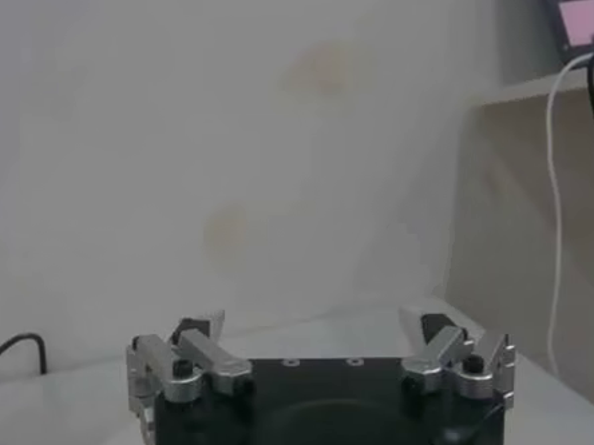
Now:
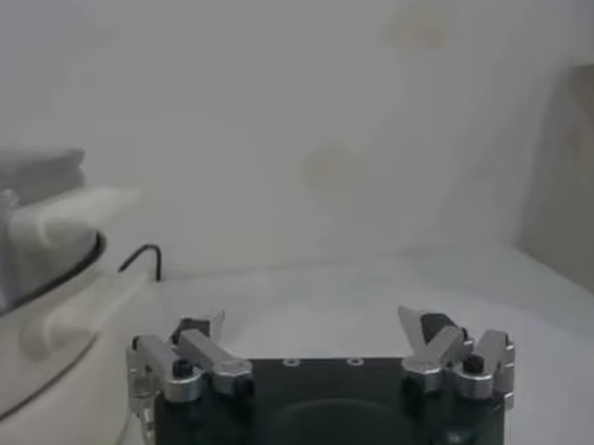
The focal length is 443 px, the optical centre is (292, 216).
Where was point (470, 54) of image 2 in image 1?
[370, 99]
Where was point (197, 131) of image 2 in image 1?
[77, 199]
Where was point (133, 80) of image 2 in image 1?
out of view
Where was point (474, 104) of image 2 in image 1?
[381, 151]
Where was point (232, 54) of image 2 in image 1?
[110, 112]
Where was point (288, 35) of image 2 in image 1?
[172, 89]
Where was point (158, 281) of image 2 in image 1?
[43, 374]
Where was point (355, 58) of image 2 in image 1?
[248, 110]
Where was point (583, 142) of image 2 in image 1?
[499, 183]
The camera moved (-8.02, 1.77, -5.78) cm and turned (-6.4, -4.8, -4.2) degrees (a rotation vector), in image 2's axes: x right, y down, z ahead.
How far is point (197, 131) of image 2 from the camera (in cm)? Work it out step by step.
Same point in image 1: (77, 199)
Lens distortion: small
With the camera's turn undone = (77, 199) rotated by (6.4, 4.8, 4.2) degrees = (122, 136)
Disparity in x = 122 - 197 = -75 px
Pixels from centre = 122 - 292 = -170 px
Depth = (focal length * move right - pixels from centre * move ahead) / disparity = (443 * (-8.02) - (-170) * (-5.78)) / (-75) = (-3552.86 - 982.6) / (-75) = -4535.46 / (-75) = 60.5 cm
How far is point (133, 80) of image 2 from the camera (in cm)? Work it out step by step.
Same point in image 1: out of view, so can't triangulate
Estimated depth: about 58.0 cm
